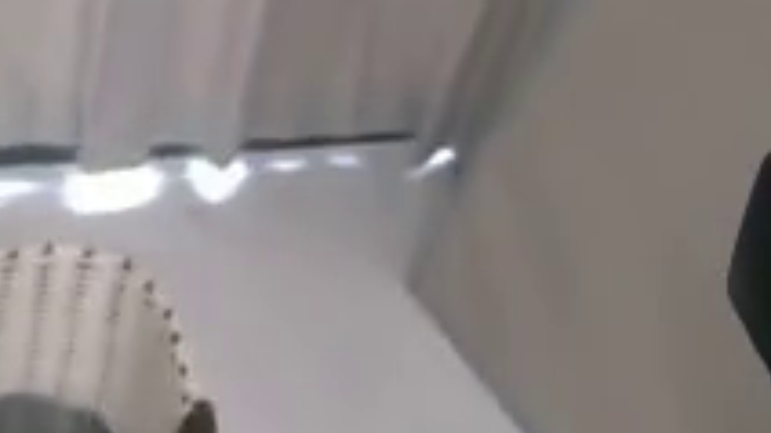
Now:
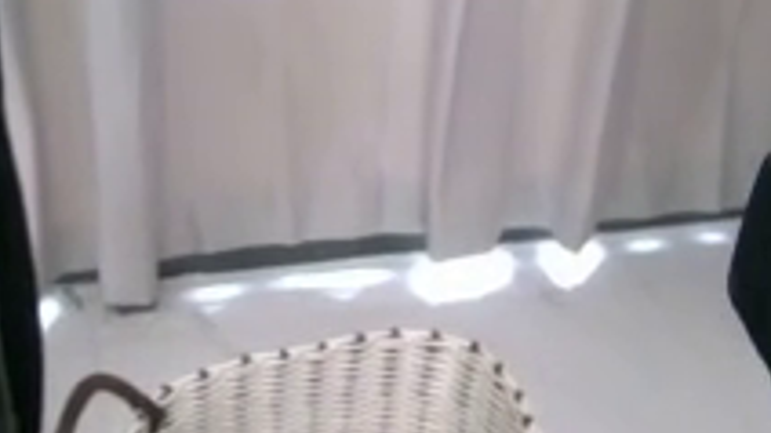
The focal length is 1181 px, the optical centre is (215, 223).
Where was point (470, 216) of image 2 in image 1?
[123, 130]
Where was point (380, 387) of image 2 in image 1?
[32, 304]
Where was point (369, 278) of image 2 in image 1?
[18, 187]
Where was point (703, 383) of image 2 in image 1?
[332, 297]
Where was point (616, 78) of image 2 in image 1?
[268, 3]
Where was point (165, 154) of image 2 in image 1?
out of view
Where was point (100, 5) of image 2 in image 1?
out of view
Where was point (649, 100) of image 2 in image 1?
[296, 26]
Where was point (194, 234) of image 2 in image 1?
out of view
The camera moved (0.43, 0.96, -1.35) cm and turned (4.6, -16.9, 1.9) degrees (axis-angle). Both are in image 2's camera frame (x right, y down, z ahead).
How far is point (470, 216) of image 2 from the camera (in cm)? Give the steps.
Same point in image 1: (123, 130)
Lens distortion: small
Without the rotation = (123, 130) rotated by (-4.6, 16.9, -1.9) degrees = (474, 222)
Shift in y = 222 - 216 = 6 px, too small to triangulate
Depth ~ 173.9 cm
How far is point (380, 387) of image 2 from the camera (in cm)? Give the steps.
Same point in image 1: (32, 304)
Lens distortion: small
Without the rotation = (32, 304) rotated by (-4.6, 16.9, -1.9) degrees = (387, 401)
Shift in y = 401 - 387 = 14 px
Pixels from centre = 401 - 223 = 178 px
Depth = (focal length * move down - pixels from centre * move ahead) / shift = (1181 * 0.96 - 178 * (-1.35)) / 14 = (1133.76 - (-240.3)) / 14 = 1374.06 / 14 = 98.1 cm
